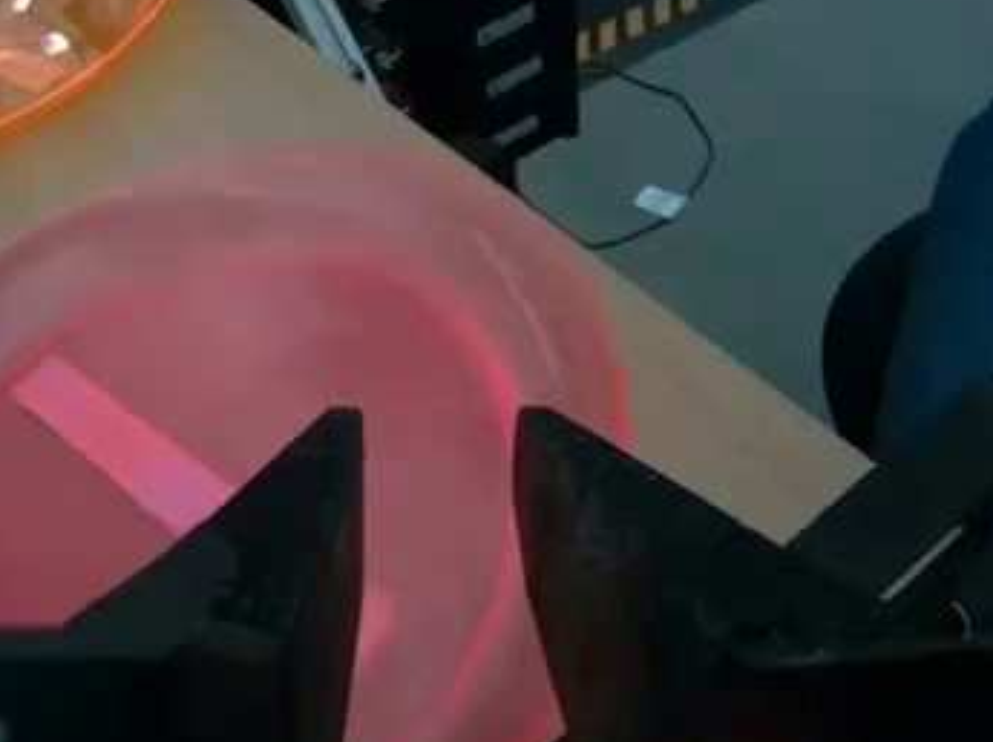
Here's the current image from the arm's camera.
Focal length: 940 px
Which way should I jog the tool to line it up with the pink plate at (x=197, y=438), left or right? Answer: left
Robot, how far forward along the gripper's pointing direction is the pink plate at (x=197, y=438) from your fingertips? Answer: approximately 6.7 cm
